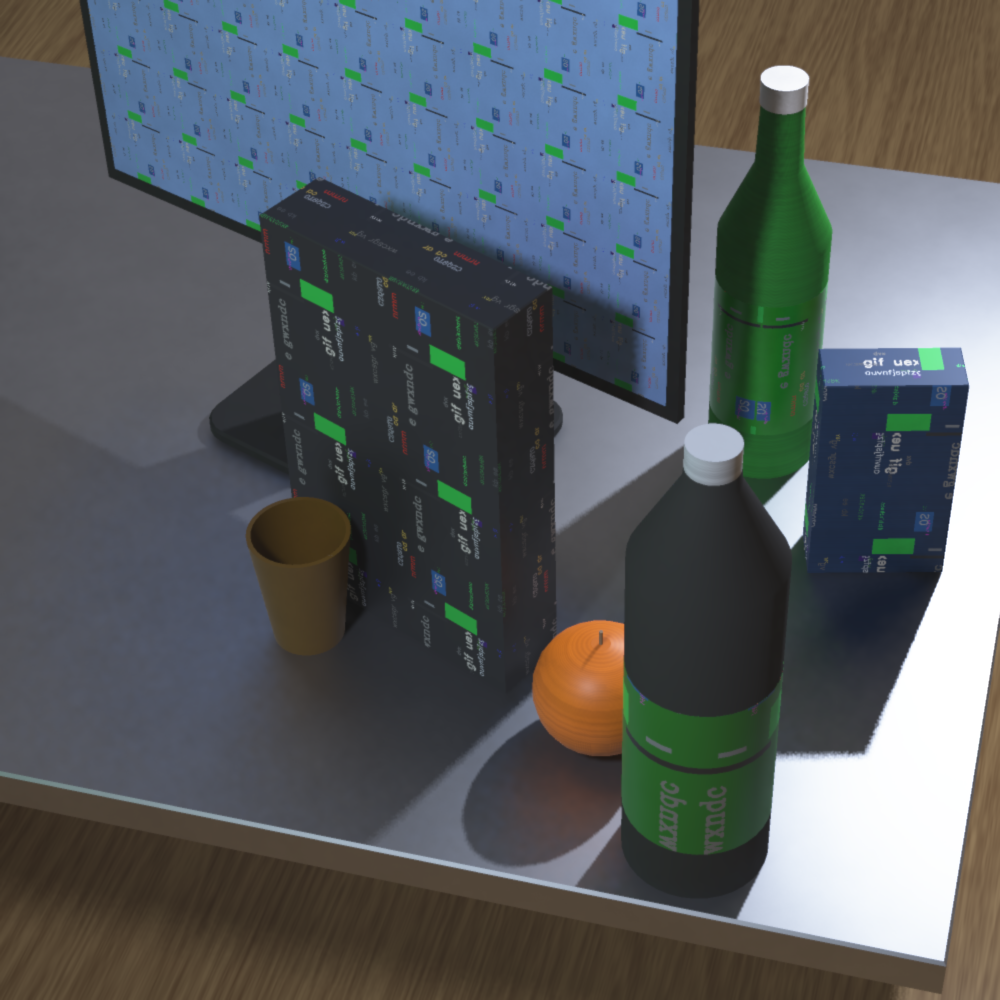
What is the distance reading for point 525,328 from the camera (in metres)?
1.275

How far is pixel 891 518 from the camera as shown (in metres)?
1.484

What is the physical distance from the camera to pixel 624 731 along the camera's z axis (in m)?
1.275

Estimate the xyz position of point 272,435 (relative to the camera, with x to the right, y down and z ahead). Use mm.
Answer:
(-164, -46, 1626)

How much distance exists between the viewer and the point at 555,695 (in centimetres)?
136.1

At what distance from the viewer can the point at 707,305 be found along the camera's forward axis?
1744 millimetres

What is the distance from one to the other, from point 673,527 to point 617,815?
27.1 centimetres

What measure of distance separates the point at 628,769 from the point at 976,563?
14.18 inches

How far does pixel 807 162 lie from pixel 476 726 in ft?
2.252

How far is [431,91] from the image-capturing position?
141.4 centimetres

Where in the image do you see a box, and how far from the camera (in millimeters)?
(421, 422), 1343 millimeters

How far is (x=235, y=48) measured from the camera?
1.506 m

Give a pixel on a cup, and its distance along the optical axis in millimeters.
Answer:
[308, 588], 1423 millimeters

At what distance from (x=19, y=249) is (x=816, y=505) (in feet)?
2.357

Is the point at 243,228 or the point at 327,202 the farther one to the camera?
the point at 243,228

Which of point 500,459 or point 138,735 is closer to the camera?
point 500,459

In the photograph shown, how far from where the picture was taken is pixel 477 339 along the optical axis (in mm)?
1263

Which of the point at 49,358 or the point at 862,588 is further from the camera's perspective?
the point at 49,358

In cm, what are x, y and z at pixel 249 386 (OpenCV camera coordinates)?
(-18.5, -8.4, 166.8)
